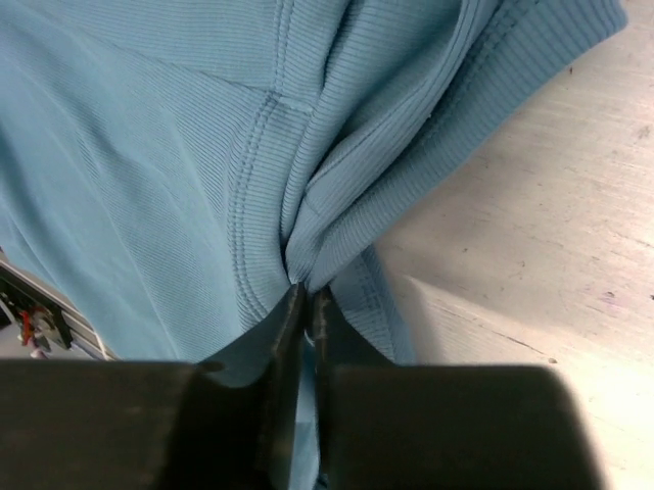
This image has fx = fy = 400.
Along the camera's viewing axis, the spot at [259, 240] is 14.6 centimeters out.
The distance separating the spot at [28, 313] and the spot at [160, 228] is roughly 36.2 centimeters.
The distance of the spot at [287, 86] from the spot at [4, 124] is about 24.7 centimeters.
